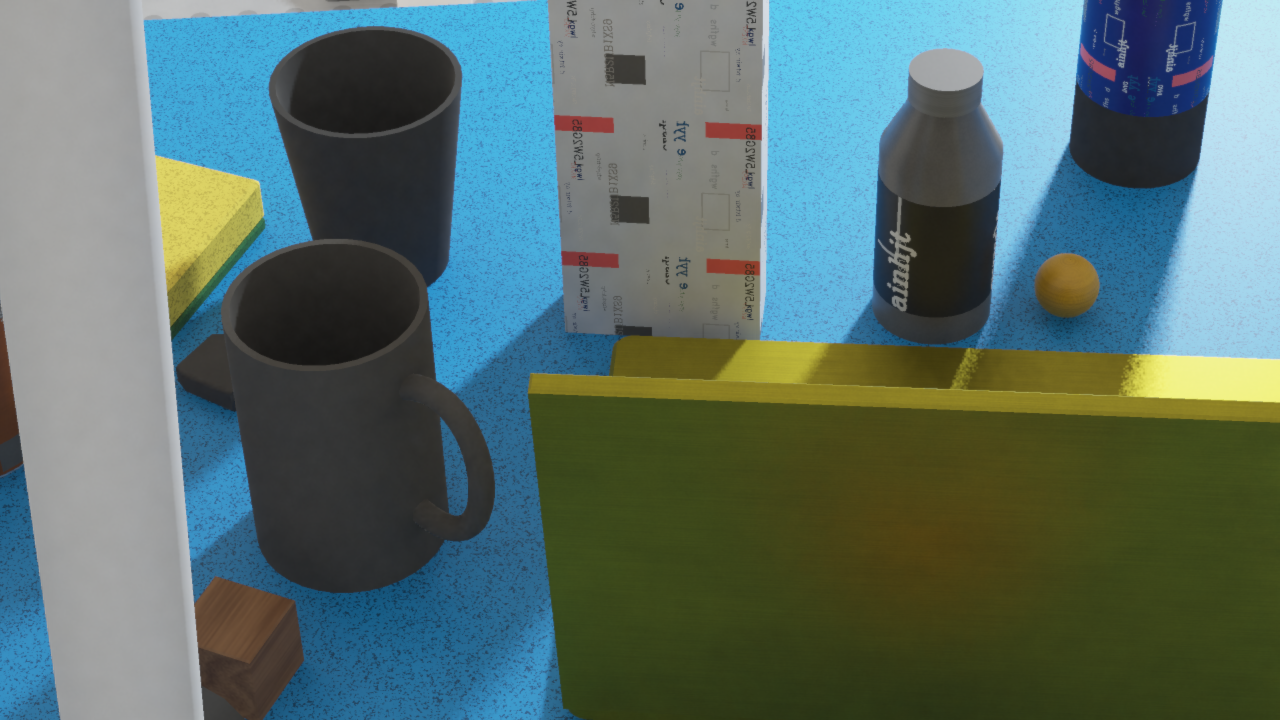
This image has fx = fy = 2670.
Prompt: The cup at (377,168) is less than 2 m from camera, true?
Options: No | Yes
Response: Yes

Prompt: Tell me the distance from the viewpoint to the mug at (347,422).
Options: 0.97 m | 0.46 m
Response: 0.97 m

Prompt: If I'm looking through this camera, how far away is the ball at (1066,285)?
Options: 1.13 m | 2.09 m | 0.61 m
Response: 1.13 m

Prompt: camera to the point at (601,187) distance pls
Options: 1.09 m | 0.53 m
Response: 1.09 m

